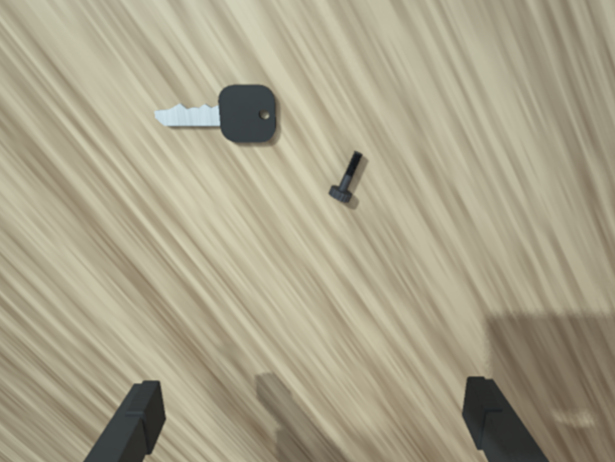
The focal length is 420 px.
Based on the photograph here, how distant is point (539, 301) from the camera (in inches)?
7.83

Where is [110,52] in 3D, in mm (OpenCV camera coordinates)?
(-75, -68, 162)

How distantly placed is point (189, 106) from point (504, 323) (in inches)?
6.86

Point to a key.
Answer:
(230, 114)

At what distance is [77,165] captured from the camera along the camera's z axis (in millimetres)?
179

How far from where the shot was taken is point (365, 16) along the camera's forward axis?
0.155m

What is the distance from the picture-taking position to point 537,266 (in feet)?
0.630

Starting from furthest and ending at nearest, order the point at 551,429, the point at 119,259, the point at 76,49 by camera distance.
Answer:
the point at 551,429 > the point at 119,259 > the point at 76,49

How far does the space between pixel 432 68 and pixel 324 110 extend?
4.4 cm

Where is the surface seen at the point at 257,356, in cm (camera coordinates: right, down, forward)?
(-2.5, 6.3, 21.5)

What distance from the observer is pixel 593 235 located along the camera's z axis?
186 millimetres

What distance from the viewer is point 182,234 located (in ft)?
0.624

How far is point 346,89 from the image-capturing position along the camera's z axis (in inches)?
6.49

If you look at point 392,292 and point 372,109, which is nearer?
point 372,109

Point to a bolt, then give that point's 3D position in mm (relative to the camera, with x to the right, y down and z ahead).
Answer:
(346, 181), at (16, -20, 172)

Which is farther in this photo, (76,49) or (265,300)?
(265,300)

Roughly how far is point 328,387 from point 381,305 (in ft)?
0.184

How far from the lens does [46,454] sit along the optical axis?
0.801 feet
